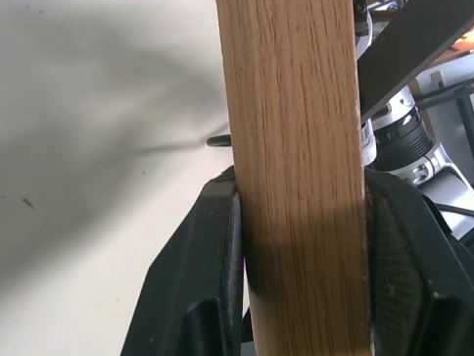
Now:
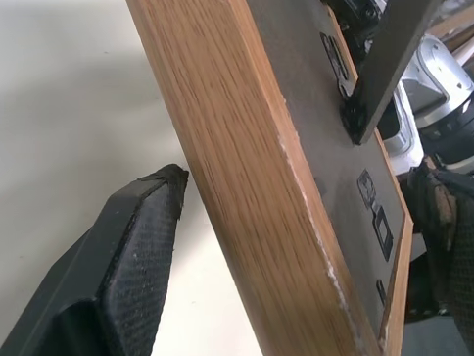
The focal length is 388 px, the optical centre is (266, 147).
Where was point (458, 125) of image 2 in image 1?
[397, 136]
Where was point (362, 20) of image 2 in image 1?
hidden
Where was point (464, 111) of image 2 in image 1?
[403, 124]
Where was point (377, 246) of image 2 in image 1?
hidden
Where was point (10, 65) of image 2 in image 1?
out of view
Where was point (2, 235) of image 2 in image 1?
out of view
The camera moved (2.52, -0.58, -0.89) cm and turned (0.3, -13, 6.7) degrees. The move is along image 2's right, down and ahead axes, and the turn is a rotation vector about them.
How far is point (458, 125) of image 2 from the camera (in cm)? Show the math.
Match in image 1: (397, 136)
Lens distortion: small
Corrected for the turn = (397, 136) rotated by (-0.3, 13, -6.7) degrees = (503, 114)
Parallax in x = 503 - 458 = 45 px
Pixels from centre = 503 - 266 = 237 px
Depth = (focal length * move right - pixels from centre * move ahead) / parallax = (388 * 2.52 - 237 * (-0.89)) / 45 = (977.76 - (-210.93)) / 45 = 1188.69 / 45 = 26.4 cm
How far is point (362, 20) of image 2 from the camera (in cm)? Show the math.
Match in image 1: hidden, so can't triangulate
Depth by eye: about 19.4 cm
